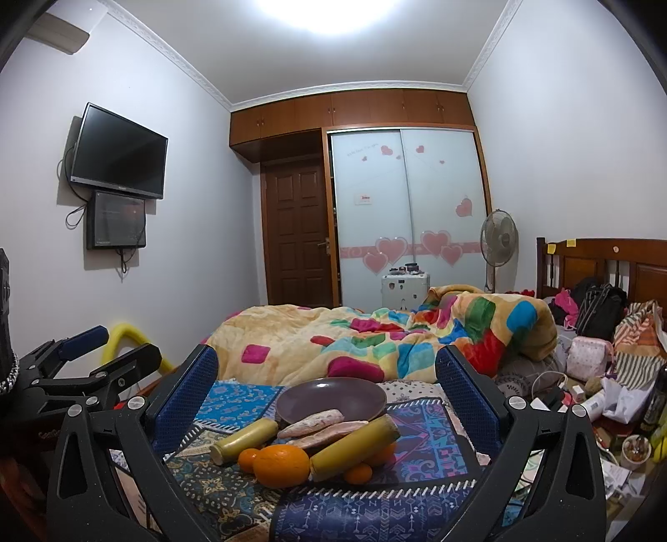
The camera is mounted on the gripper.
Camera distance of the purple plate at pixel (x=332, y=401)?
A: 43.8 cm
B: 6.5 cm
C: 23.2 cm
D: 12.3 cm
A

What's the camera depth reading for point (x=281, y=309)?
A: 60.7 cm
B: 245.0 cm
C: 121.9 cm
C

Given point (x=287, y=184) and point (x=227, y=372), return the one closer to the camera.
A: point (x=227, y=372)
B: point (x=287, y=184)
A

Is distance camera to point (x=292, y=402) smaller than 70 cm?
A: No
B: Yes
B

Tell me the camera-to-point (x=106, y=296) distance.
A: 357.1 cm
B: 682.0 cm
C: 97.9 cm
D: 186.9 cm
C

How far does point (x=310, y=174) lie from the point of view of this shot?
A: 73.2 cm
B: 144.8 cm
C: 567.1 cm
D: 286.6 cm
D

